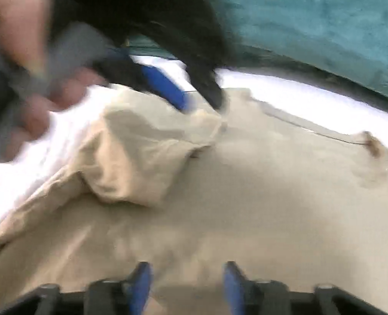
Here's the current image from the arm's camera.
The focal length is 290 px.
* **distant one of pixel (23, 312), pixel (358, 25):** pixel (358, 25)
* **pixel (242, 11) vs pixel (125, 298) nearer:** pixel (125, 298)
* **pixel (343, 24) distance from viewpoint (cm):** 37.2
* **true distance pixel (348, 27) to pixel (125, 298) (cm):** 47.0
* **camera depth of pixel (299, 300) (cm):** 8.1
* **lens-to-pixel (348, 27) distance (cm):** 37.2
